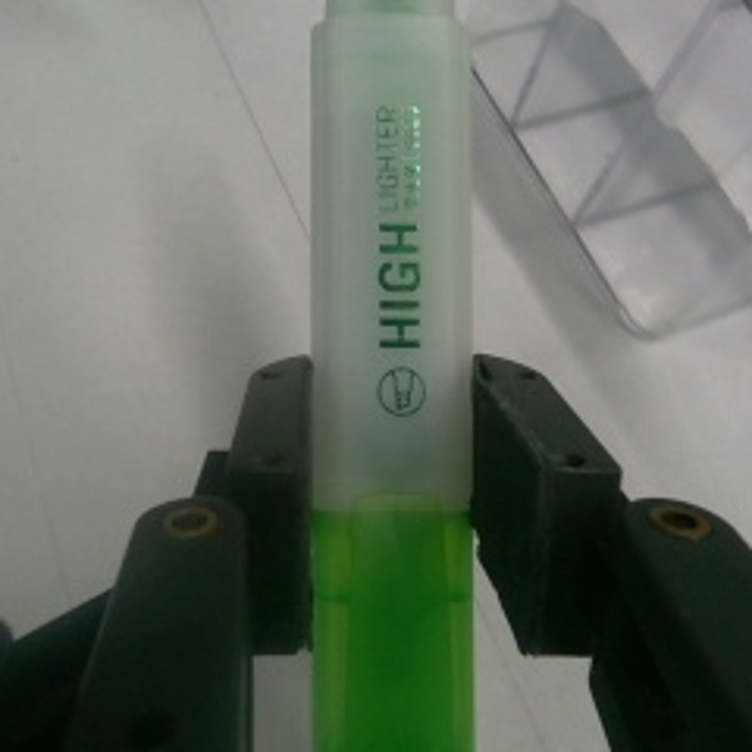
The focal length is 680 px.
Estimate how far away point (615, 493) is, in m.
0.071
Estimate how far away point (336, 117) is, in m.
0.086
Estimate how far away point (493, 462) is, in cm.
8.2
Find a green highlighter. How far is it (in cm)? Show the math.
Location: (393, 665)
Edge pixels: (314, 376), (468, 376)
Size in the image = 468 - 314 = 154 px
Actual size: about 1.9 cm
Depth = focal length * actual size / size in the image = 680 * 1.9 / 154 = 8.4 cm
